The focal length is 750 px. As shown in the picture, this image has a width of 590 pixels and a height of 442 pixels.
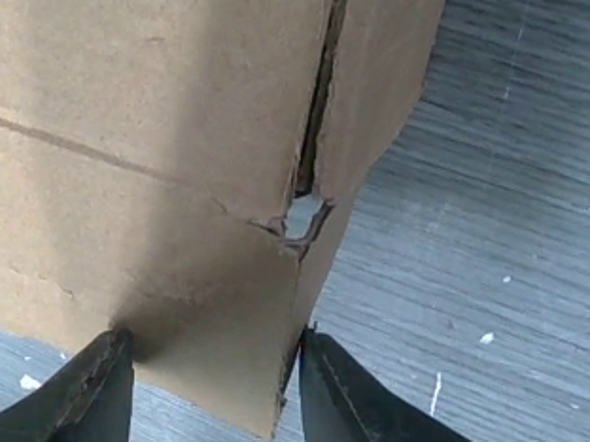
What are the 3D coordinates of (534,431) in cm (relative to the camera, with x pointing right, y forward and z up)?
(6.1, 19.4, -5.4)

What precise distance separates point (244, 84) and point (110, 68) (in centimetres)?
2.2

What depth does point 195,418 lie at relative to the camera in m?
0.242

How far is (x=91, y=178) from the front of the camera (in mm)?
123

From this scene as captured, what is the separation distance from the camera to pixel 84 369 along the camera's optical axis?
115 millimetres

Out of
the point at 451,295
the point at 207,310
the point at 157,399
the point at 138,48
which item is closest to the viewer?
the point at 138,48

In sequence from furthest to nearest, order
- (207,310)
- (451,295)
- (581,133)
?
(451,295) → (581,133) → (207,310)

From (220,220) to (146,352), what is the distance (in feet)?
0.123

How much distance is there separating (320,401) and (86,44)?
65 mm

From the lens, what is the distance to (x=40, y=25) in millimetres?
113

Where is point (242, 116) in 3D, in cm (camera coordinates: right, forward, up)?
(-0.8, 11.0, 1.5)

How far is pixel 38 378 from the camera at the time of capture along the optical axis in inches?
10.48

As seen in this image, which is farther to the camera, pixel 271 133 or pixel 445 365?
pixel 445 365

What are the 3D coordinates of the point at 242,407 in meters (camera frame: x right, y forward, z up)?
(-0.010, 0.141, -0.036)

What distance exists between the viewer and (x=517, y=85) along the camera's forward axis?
0.516ft

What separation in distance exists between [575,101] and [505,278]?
44 mm

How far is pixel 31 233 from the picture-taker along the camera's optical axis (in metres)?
0.135

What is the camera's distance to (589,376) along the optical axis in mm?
181

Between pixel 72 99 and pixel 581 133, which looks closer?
pixel 72 99

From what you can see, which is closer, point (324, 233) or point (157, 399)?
point (324, 233)

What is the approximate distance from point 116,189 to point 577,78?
0.305ft

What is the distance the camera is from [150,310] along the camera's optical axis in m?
0.134

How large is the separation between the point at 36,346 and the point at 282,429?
95 mm
